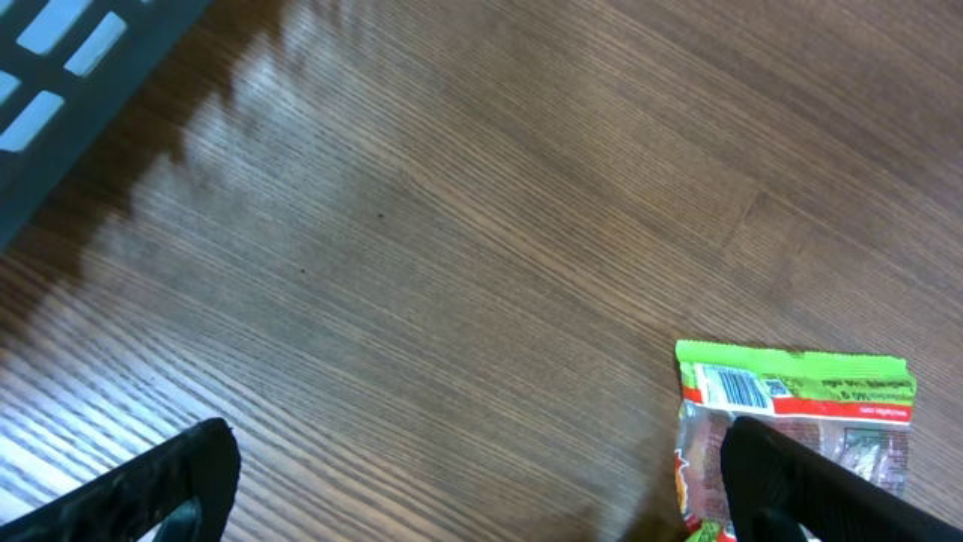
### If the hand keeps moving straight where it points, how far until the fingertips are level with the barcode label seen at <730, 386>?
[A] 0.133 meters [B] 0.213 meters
[A] 0.133 meters

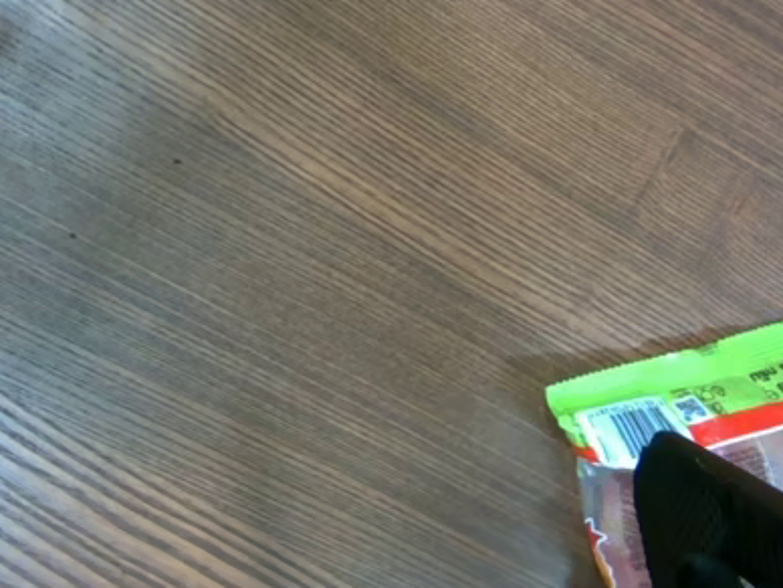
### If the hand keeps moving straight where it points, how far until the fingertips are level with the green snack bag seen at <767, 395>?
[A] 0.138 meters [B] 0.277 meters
[A] 0.138 meters

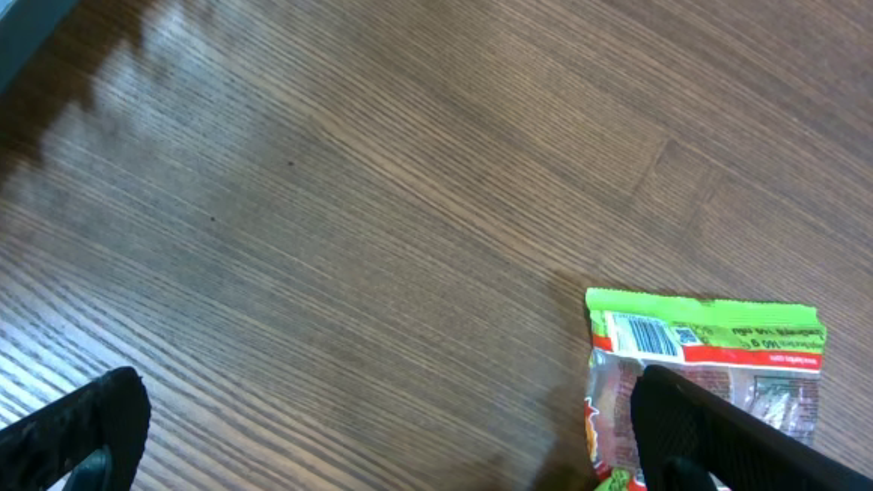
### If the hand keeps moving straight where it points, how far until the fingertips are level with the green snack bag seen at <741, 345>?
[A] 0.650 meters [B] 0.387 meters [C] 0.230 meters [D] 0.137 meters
[D] 0.137 meters

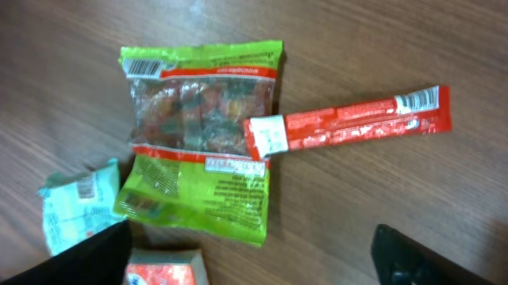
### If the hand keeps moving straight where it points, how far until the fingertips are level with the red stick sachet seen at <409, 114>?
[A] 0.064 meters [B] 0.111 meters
[B] 0.111 meters

